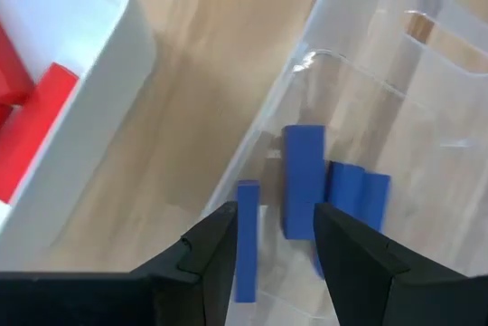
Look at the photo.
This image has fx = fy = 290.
Is the gripper's left side, from the camera's view, the side facing the red block @ (0, 172)?
Yes

If the red block @ (0, 172) were slid sideways to the nearer side edge of the photo, which edge would it reach, right or left?
Left

